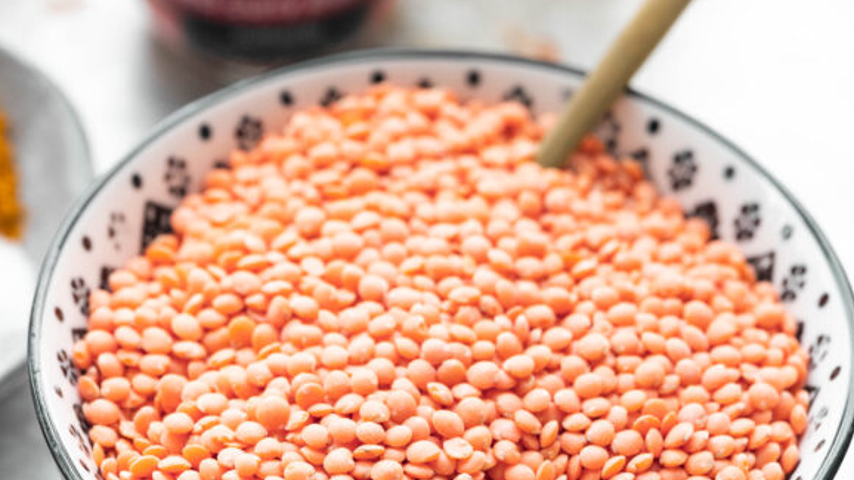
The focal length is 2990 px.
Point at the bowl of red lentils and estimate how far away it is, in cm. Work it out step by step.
Position in the image: (442, 383)
Edge pixels: (30, 353), (853, 414)
Size in the image = √((853 − 30)² + (414 − 353)²) = 825 px
Actual size ≈ 12.4 cm
Depth = focal length × actual size ÷ size in the image = 2990 × 12.4 ÷ 825 = 44.9 cm
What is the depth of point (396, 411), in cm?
43.7
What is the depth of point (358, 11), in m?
0.557
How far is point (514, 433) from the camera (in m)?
0.441
